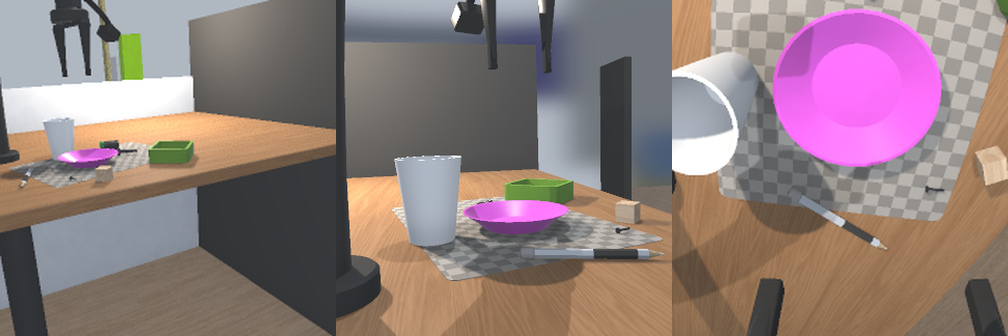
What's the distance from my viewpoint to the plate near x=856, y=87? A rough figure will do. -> 11 inches
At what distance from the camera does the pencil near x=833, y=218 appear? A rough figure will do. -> 14 inches
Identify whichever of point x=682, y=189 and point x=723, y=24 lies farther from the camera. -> point x=682, y=189
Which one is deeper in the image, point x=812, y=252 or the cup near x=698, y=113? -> point x=812, y=252
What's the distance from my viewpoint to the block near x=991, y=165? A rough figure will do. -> 12 inches
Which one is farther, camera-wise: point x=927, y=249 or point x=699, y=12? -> point x=927, y=249
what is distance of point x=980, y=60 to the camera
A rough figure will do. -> 11 inches
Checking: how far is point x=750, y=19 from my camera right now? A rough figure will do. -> 10 inches
